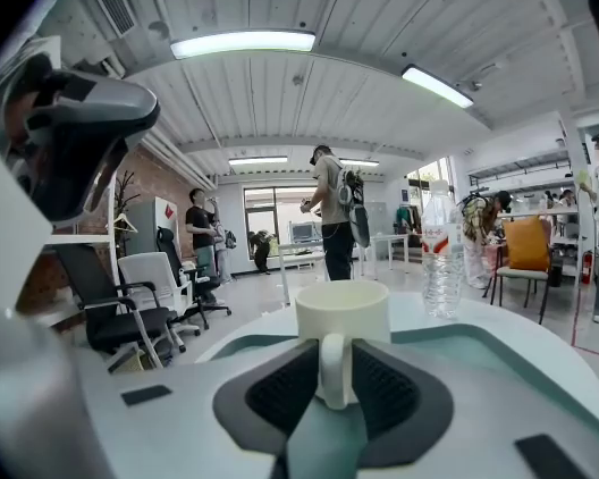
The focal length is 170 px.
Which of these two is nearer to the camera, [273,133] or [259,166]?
[273,133]

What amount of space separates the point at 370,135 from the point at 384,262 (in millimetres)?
3144

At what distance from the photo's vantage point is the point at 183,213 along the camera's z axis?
362.2 cm

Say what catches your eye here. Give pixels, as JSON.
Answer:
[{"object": "bottle", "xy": [443, 263]}, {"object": "cup", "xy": [342, 304]}]

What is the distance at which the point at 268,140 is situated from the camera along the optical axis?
323.9cm

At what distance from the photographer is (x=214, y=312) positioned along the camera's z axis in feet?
7.155

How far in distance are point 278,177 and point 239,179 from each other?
1.128m

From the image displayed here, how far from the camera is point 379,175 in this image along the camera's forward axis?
520.2cm

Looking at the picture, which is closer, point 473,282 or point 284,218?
point 473,282

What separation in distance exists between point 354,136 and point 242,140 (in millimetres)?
2279

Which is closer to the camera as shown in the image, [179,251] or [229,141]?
[179,251]

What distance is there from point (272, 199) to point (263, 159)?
1815mm

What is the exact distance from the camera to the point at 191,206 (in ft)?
13.398

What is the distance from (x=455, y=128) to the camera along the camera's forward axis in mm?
2327

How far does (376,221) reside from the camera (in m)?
5.200

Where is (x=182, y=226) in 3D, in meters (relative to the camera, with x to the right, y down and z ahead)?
(-2.575, -0.319, 3.515)

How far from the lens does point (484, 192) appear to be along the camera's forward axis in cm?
200.7

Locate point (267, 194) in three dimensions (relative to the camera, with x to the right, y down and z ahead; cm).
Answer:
(-98.4, -134.7, 517.5)
